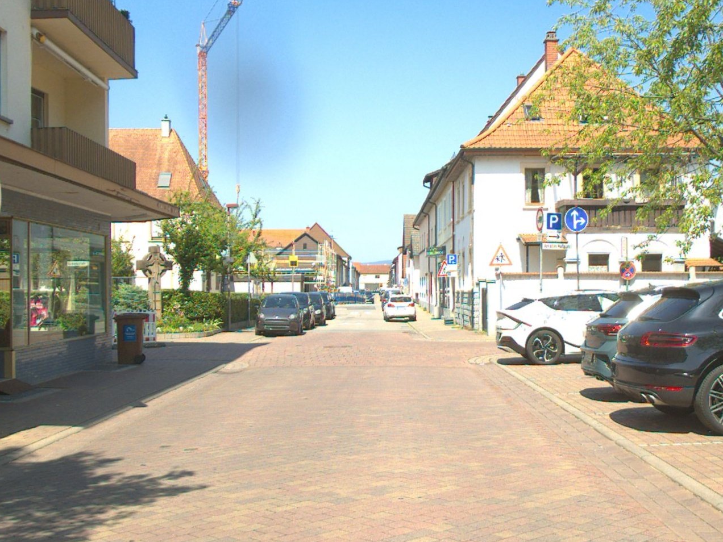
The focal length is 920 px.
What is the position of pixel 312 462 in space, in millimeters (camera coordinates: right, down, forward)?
(-442, 1648, 8304)

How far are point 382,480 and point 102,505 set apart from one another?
214 cm

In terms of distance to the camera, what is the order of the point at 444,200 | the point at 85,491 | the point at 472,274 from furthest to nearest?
the point at 444,200, the point at 472,274, the point at 85,491

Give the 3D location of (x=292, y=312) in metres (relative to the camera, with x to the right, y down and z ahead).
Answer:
(-2.57, 1.50, 34.52)

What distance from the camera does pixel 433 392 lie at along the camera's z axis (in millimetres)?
14182

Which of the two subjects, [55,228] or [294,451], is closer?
[294,451]

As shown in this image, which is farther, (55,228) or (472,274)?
(472,274)

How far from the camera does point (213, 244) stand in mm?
38148

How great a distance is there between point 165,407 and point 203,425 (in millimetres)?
2585

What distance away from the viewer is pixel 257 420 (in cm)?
1131

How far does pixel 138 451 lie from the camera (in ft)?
30.5

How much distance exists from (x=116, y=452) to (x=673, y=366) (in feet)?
18.9

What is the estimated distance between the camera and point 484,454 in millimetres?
8647

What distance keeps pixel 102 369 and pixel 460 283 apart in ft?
85.3

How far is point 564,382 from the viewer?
15.5m

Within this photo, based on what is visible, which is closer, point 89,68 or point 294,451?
point 294,451

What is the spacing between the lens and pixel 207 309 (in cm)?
3481

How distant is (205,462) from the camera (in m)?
8.49

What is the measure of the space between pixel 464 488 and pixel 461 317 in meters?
31.3

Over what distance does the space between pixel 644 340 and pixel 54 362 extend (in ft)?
37.6

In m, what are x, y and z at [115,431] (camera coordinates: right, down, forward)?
(-2.91, 1.82, 11.02)

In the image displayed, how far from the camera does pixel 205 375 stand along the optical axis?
1818cm

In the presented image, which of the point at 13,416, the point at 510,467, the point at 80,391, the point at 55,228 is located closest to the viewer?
the point at 510,467
